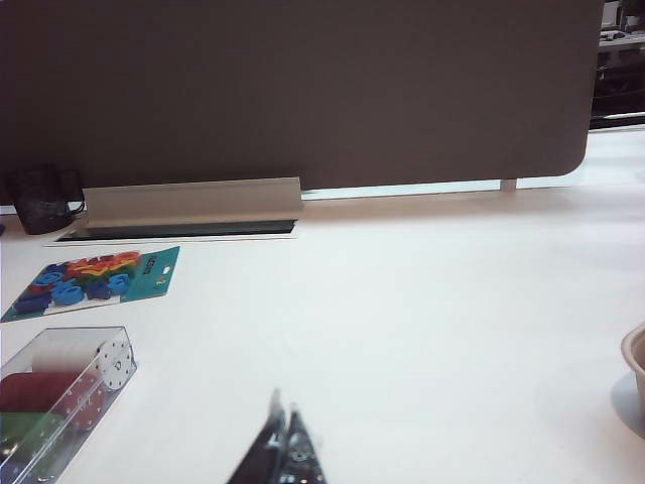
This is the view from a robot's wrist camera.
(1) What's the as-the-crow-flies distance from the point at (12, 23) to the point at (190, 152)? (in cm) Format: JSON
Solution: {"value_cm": 31.8}
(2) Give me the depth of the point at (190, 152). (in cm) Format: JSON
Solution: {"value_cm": 73.8}
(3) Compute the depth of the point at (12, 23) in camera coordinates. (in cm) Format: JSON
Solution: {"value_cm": 68.3}
